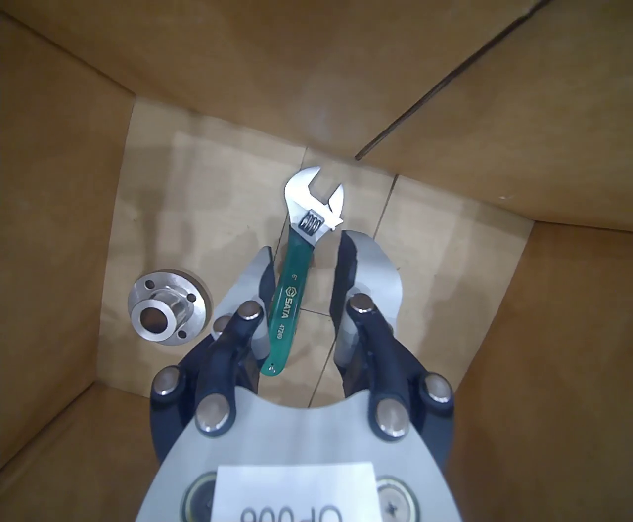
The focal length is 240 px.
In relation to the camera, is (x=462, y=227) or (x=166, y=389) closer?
(x=166, y=389)

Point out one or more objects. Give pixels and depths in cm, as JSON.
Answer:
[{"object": "flange", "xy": [165, 314], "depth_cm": 15.4}, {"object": "wrench", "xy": [296, 278], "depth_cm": 16.5}]

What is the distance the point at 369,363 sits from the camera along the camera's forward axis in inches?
2.78

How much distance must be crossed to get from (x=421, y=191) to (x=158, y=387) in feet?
0.61

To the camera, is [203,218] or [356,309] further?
[203,218]

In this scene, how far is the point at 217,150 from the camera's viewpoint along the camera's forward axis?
167 mm

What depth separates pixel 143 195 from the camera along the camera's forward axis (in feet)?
0.56

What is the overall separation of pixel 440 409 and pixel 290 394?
168 millimetres

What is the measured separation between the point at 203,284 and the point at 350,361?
0.14m

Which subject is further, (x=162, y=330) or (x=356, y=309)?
(x=162, y=330)

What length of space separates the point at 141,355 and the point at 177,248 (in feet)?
0.32

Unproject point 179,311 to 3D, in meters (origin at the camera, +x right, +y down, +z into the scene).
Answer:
(-0.088, 0.041, 0.162)

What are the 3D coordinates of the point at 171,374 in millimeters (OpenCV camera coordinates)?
(-41, 37, 69)

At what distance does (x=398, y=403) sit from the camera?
0.06 meters

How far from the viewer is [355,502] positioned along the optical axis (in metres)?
0.04

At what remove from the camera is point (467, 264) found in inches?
7.25

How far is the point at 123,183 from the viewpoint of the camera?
0.557ft

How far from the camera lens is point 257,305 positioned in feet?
0.29
